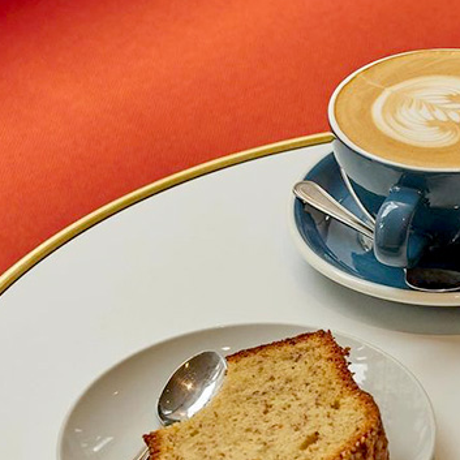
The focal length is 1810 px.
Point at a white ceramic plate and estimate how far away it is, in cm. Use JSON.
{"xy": [133, 417], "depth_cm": 80.8}
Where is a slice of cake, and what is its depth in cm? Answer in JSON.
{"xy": [273, 446], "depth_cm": 76.7}
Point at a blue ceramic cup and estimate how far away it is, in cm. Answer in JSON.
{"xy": [446, 146], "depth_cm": 87.6}
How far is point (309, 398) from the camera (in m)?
0.79
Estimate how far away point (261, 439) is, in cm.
77.1
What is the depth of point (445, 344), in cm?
86.2
